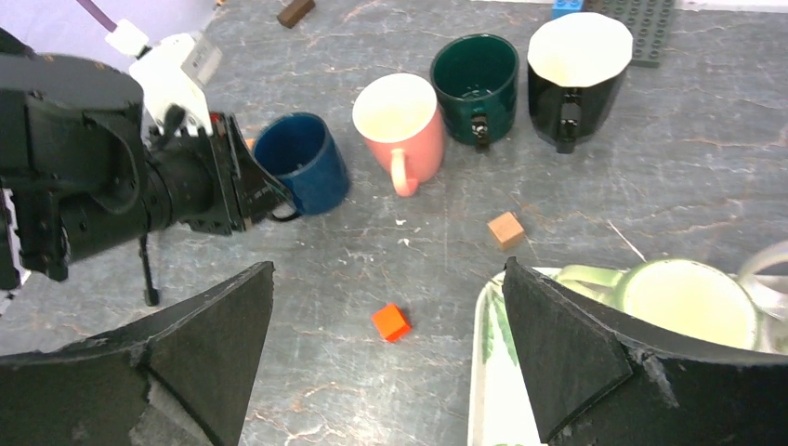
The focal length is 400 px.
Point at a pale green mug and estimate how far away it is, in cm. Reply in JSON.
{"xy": [679, 295], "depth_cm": 26.2}
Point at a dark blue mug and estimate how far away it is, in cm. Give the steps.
Location: (294, 150)
Opposite edges: (287, 115), (314, 215)
Size in the image = √((314 − 287)² + (215 − 115)²) = 104 px
True size ≈ 11.4 cm
Depth = focal length × true size / size in the image = 400 × 11.4 / 104 = 43.8 cm
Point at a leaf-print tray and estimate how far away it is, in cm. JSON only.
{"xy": [502, 425], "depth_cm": 33.6}
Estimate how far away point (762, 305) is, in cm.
31.2
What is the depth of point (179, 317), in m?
0.091
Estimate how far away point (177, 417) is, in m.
0.083
